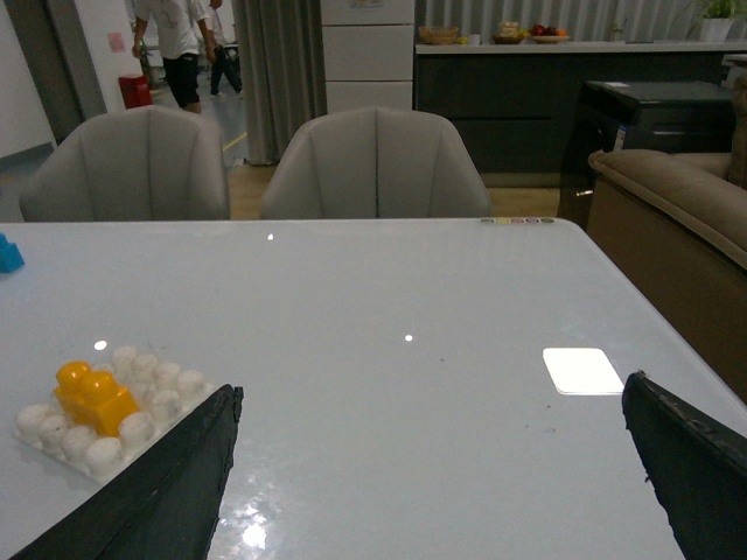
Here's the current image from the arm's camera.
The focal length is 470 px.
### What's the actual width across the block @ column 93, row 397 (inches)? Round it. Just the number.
3

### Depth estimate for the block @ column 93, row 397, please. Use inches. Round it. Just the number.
15

